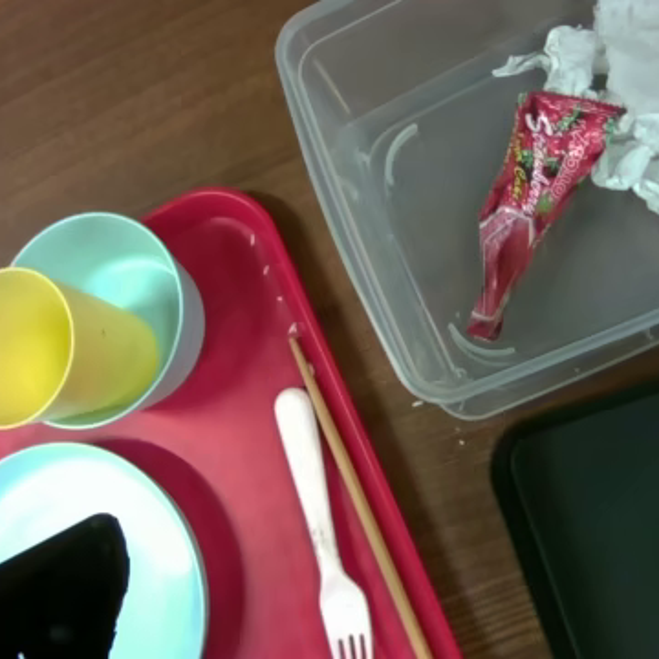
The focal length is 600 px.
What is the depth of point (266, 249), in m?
0.353
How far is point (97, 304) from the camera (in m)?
0.305
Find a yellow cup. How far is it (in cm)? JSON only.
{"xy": [46, 354], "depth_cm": 32.4}
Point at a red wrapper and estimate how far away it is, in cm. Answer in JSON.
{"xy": [564, 125], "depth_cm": 30.8}
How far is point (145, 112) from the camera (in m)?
0.391
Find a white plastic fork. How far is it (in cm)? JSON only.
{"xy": [339, 594], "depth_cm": 31.2}
